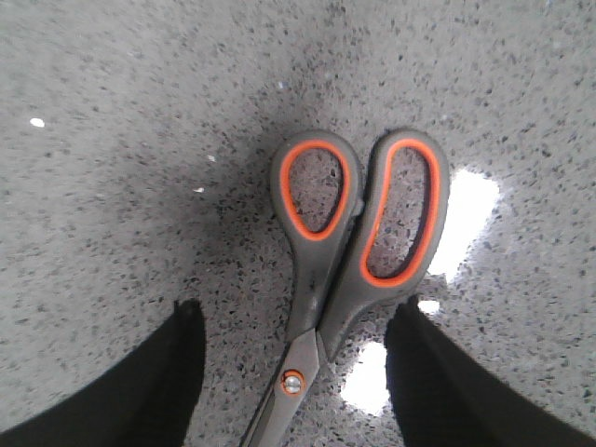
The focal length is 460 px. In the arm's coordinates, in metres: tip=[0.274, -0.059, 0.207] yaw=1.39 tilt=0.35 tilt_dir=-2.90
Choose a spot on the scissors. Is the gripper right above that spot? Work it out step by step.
Scissors: at (358, 219)
Where the gripper would land: (320, 274)
Offset right in the image ~ 0.015 m
Offset up in the image ~ 0.024 m
Image right, in the arm's axes = (cos(yaw), sin(yaw)) = (cos(1.39), sin(1.39)) = (0.180, 0.984)
Image up, in the arm's axes = (-sin(yaw), cos(yaw)) = (-0.984, 0.180)
Move = offset right * image right + offset up * image up = 0.015 * (0.180, 0.984) + 0.024 * (-0.984, 0.180) = (-0.021, 0.019) m
New position = tip + move = (0.274, -0.059) + (-0.021, 0.019) = (0.253, -0.040) m
Distance to move = sqrt((-0.021)**2 + 0.019**2) = 0.028 m
Lined up (within 0.02 m)? 0.028 >= 0.02, so no
